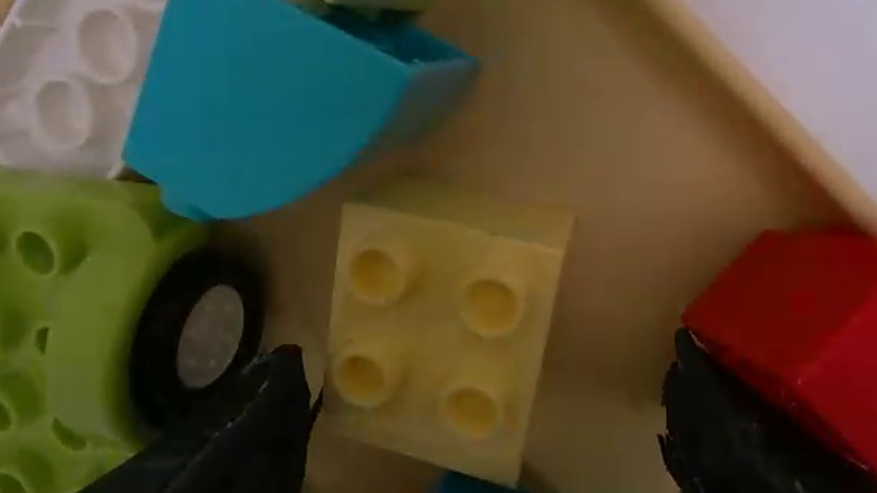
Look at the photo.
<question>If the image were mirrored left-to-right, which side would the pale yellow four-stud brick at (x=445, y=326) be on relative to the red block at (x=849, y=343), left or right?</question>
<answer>right</answer>
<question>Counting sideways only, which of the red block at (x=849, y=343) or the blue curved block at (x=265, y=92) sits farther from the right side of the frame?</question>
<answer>the blue curved block</answer>
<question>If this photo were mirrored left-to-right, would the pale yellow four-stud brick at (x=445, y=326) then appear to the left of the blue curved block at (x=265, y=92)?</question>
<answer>yes</answer>
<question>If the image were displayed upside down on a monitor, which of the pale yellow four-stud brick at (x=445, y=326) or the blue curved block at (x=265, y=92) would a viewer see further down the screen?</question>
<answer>the blue curved block</answer>
